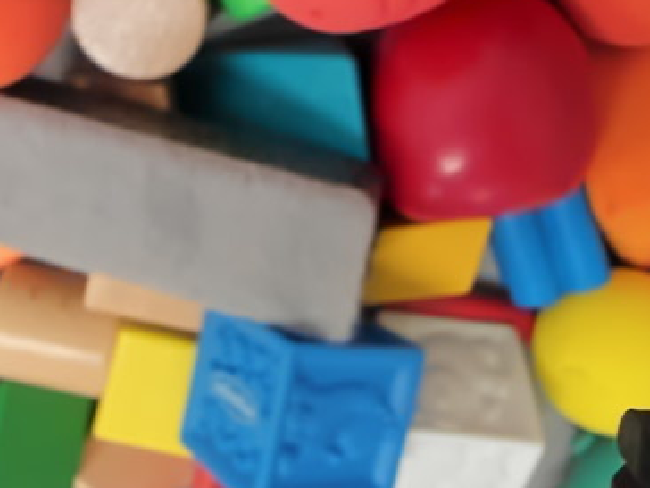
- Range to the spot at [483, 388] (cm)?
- 32.9 cm from the camera.
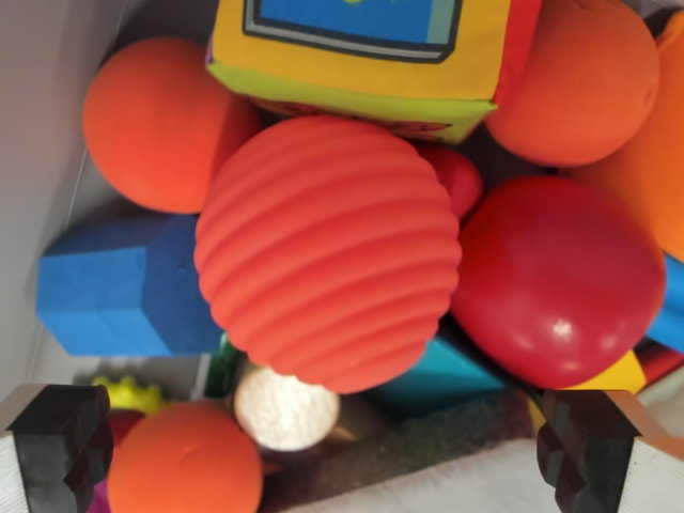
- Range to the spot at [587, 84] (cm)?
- 17.2 cm from the camera.
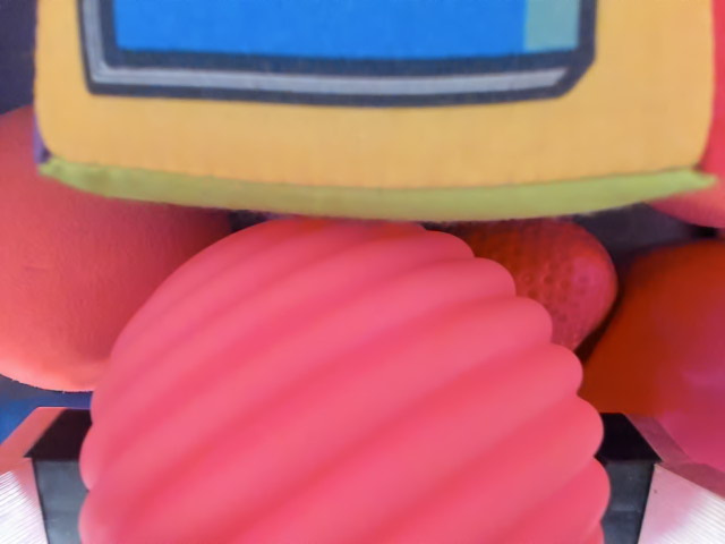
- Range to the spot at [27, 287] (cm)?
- 9.9 cm from the camera.
